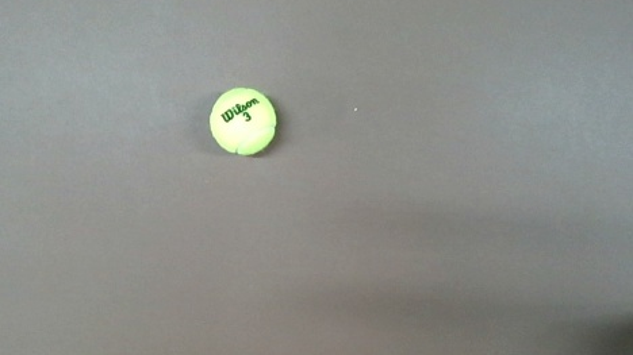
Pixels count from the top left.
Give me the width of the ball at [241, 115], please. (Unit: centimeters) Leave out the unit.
6.8
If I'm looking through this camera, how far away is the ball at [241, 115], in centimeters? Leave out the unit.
52.2
